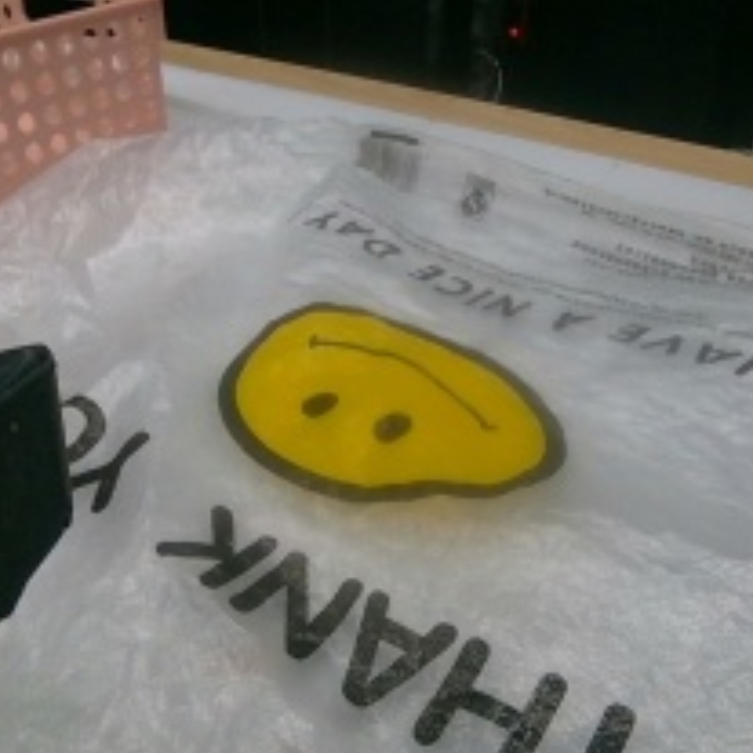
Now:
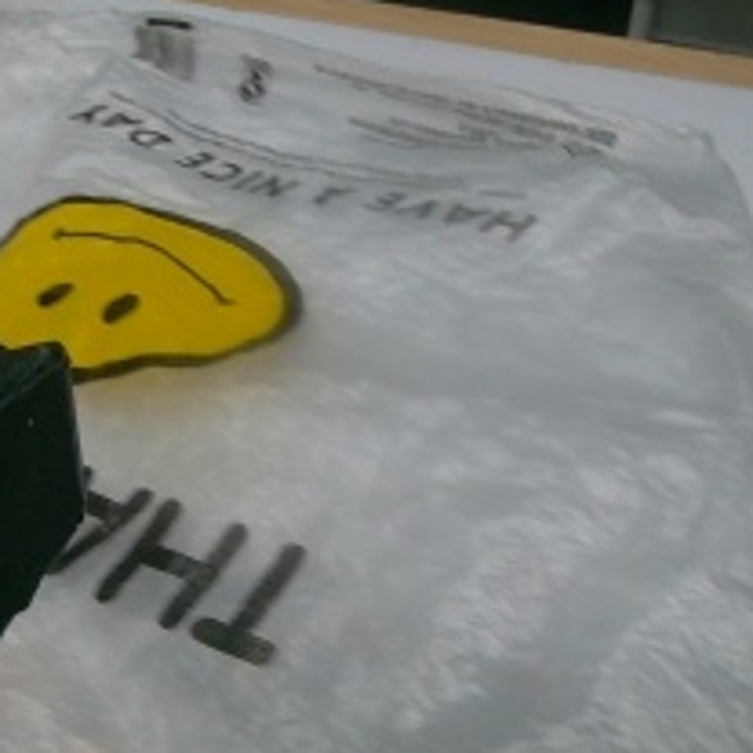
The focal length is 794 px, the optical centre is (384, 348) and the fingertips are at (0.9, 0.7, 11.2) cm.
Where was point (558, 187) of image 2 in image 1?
out of view
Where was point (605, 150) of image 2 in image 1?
out of view
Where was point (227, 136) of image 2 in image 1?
[453, 251]
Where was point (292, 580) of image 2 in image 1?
[627, 746]
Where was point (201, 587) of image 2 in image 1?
[529, 742]
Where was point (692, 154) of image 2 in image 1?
out of view
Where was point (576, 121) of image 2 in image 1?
out of view
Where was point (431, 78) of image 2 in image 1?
[667, 211]
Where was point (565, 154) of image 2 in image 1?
out of view
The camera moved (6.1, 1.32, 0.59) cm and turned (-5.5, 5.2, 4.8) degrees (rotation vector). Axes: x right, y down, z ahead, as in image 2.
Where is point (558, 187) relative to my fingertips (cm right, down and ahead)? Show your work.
In image 1: out of view, so can't triangulate
Depth by eye ≈ 28.2 cm
Right of the camera = (x - centre x) × depth / focal length = (558 - 384) × 28.2 / 794 = 6.2 cm
Down from the camera = (y - centre y) × depth / focal length = (187 - 348) × 28.2 / 794 = -5.7 cm
From the fingertips = (right, down, depth) - fingertips = (6.2, -5.7, 28.2) - (0.9, 0.7, 11.2) = (5.3, -6.4, 17.0) cm
Is that point where the fingertips would close? no
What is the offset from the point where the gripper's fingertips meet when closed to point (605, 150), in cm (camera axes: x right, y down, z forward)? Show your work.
In image 1: out of view, so can't triangulate
Depth by eye ≈ 29.8 cm
Right of the camera = (x - centre x) × depth / focal length = (605 - 384) × 29.8 / 794 = 8.3 cm
Down from the camera = (y - centre y) × depth / focal length = (150 - 348) × 29.8 / 794 = -7.4 cm
From the fingertips = (right, down, depth) - fingertips = (8.3, -7.4, 29.8) - (0.9, 0.7, 11.2) = (7.4, -8.1, 18.6) cm
Is that point where the fingertips would close? no
